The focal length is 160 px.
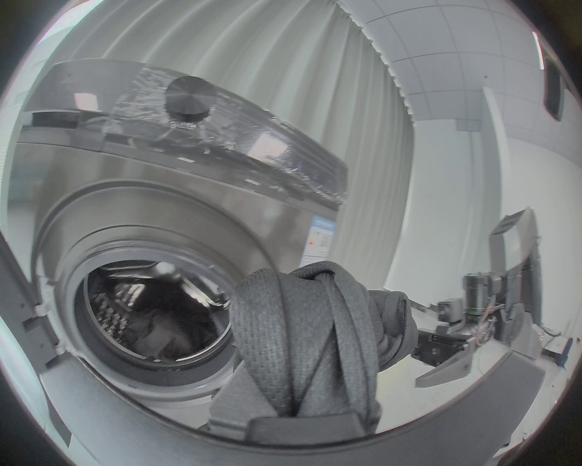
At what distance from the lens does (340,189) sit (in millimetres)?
285

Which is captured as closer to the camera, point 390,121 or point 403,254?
point 390,121

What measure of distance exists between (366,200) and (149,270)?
53.75 inches

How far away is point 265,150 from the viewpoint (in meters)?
0.189

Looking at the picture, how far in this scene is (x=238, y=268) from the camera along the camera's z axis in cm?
22.0

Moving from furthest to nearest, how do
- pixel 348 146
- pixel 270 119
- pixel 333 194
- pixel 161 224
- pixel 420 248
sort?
pixel 420 248 > pixel 348 146 > pixel 333 194 > pixel 270 119 > pixel 161 224

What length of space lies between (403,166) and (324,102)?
59.78 inches

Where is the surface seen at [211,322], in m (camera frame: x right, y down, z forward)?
(-0.278, 0.312, 0.469)

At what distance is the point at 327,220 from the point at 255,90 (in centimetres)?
67.7

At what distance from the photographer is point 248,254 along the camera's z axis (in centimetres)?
22.2

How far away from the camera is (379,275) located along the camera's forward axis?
5.883ft

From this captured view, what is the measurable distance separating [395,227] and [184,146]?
220.9 centimetres

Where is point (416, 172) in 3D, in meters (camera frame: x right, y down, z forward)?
(1.884, -0.912, 1.891)

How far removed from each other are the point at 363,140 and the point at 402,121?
1260 millimetres

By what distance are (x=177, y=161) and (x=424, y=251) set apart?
8.476 feet

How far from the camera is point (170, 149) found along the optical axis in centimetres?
12.9

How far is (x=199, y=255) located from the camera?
186 mm

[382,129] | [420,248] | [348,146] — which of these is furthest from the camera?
[420,248]

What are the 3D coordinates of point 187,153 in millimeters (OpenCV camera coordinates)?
(-112, -85, 141)

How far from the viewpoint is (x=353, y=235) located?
3.815 ft

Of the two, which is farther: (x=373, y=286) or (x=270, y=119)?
(x=373, y=286)

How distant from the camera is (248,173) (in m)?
0.186

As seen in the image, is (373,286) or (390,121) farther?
(373,286)
